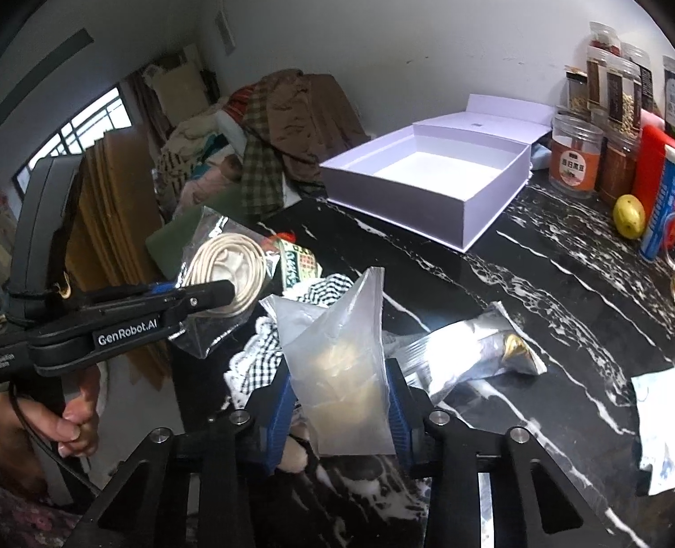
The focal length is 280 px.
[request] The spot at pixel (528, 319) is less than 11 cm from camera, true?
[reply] No
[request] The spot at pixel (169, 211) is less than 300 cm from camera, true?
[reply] Yes
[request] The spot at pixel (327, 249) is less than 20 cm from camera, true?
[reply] No
